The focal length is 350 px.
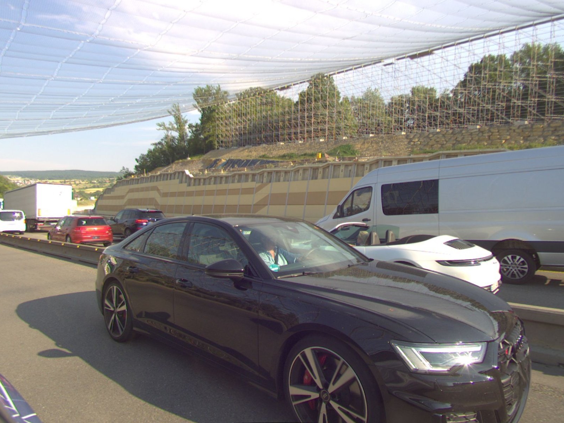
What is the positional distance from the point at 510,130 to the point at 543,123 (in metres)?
4.61

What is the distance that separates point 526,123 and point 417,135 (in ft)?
62.3

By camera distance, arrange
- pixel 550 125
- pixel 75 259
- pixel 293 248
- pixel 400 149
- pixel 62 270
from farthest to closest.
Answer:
pixel 400 149
pixel 550 125
pixel 75 259
pixel 62 270
pixel 293 248

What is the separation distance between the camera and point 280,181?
74.4 metres

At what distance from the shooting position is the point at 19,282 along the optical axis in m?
7.75

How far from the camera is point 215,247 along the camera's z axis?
4.77 metres

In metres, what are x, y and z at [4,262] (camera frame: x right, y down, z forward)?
(-8.80, 1.57, 11.12)

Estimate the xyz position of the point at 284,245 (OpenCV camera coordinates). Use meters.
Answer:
(0.04, 0.41, 4.32)

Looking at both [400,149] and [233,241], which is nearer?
[233,241]

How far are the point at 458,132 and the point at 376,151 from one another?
52.3ft

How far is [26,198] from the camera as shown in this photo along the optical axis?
3118 cm

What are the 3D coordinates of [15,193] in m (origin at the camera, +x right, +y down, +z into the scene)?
(-26.02, -1.71, 34.20)

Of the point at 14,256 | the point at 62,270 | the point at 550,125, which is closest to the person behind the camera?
the point at 62,270

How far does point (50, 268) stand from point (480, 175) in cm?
1114

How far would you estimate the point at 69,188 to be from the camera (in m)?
30.7

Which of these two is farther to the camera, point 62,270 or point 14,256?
point 14,256

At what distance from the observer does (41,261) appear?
37.1 ft

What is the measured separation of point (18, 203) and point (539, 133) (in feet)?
241

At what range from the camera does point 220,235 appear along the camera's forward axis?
4814 millimetres

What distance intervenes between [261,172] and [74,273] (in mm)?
69951

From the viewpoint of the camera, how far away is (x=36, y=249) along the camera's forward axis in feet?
47.0

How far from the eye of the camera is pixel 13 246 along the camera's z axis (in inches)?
670

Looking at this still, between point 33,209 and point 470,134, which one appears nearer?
point 33,209
